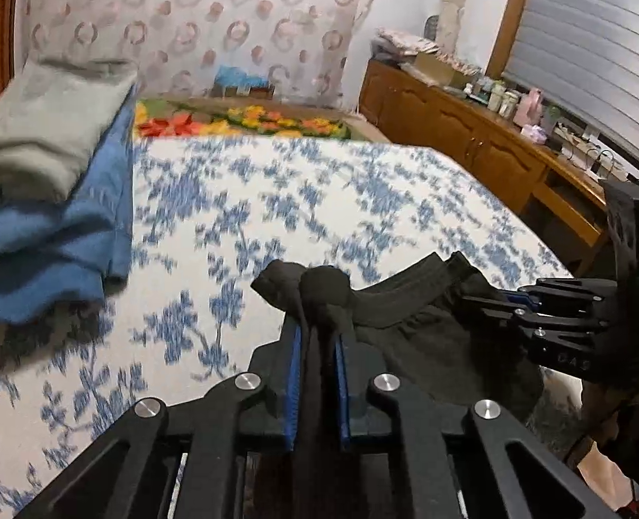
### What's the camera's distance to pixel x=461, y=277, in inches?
8.7

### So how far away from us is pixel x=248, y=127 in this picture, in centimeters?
112.0

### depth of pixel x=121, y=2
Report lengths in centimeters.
115.5

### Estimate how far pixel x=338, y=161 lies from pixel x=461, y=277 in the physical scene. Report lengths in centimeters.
25.6

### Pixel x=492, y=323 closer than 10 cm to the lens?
No

